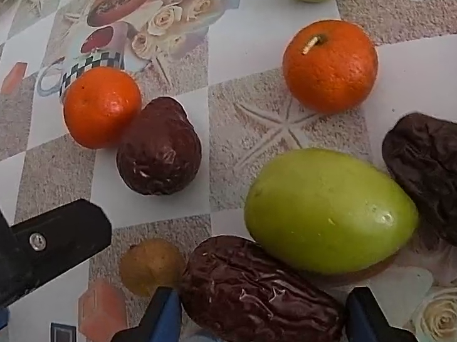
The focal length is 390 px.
- After mirroring the image left-to-right, would the small brown fruit at (x=152, y=265) sit to the right or left of the green fruit at (x=325, y=212)?
= right
- What sign is the green fruit at (x=325, y=212)'s horizontal offset from centre if leftward counts as positive, negative or positive?
= negative
- Starting from the centre of the picture, which direction leads away from the small brown fruit at (x=152, y=265), left or right?
= right
